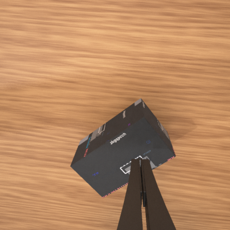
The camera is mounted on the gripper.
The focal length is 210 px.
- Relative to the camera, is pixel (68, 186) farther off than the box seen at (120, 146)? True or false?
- True.
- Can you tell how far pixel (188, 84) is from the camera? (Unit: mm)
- I'd estimate 235 mm.
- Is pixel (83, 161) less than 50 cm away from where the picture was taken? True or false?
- True.
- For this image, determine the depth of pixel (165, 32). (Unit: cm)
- Roughly 21.5 cm.
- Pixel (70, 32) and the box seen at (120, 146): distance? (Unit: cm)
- Looks like 12.9 cm.
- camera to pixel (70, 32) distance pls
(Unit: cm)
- The depth is 22.0 cm.
